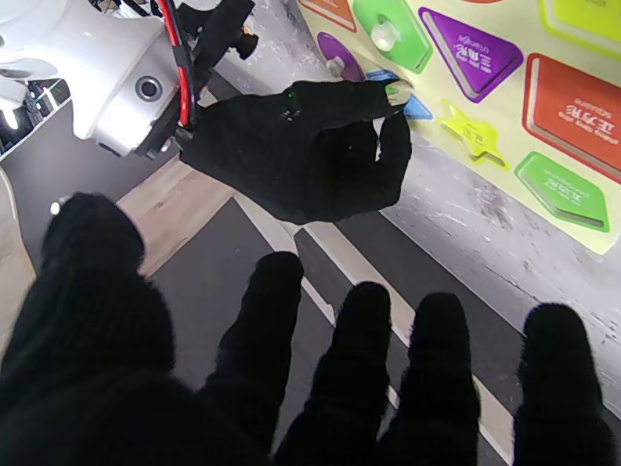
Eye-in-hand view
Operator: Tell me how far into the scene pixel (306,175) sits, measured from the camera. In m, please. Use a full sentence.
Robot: The distance from the camera to pixel (306,175) is 0.251 m.
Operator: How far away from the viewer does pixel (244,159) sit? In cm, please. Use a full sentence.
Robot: Along the camera's viewing axis, pixel (244,159) is 24.2 cm out.
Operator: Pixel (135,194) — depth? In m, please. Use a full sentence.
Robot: Pixel (135,194) lies at roughly 0.852 m from the camera.
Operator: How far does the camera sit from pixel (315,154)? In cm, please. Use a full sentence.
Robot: Pixel (315,154) lies at roughly 24.9 cm from the camera.
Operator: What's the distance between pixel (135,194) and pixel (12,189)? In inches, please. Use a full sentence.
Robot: From pixel (135,194) to pixel (12,189) it is 14.3 in.
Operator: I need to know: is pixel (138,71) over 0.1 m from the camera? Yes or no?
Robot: yes
